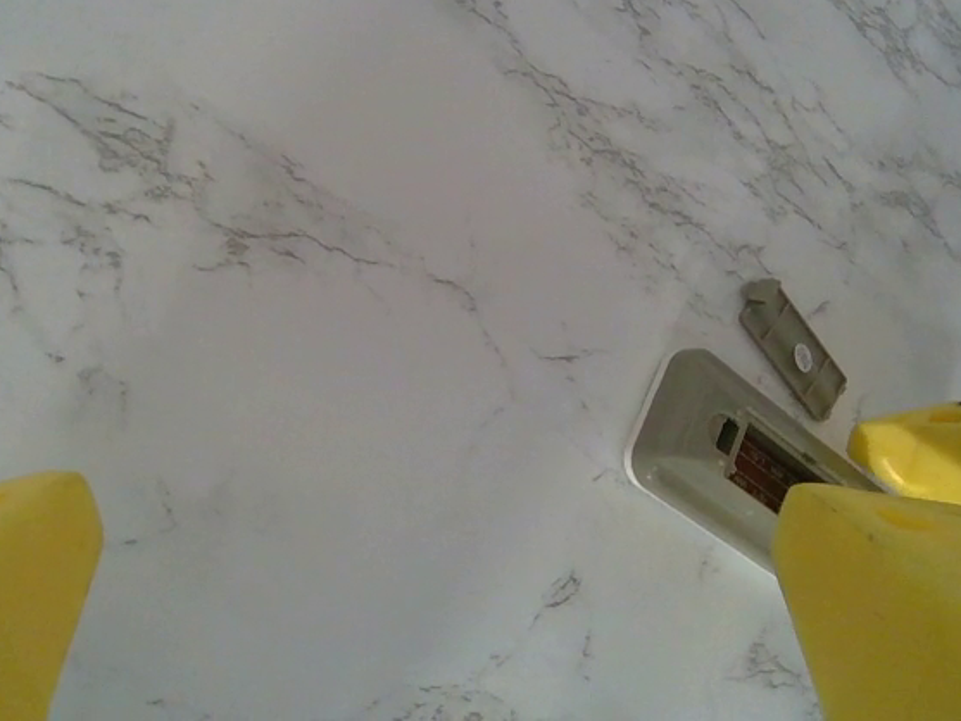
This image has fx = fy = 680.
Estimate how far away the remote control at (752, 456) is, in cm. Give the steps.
True size ≈ 4.7 cm
Edges: (700, 525), (786, 413)
Apparent size = √((786 − 700)² + (525 − 413)²) = 141 px
Depth = focal length × true size / apparent size = 680 × 4.7 / 141 = 22.7 cm
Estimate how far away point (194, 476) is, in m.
0.168
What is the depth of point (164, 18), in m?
0.177
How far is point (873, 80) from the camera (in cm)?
29.7
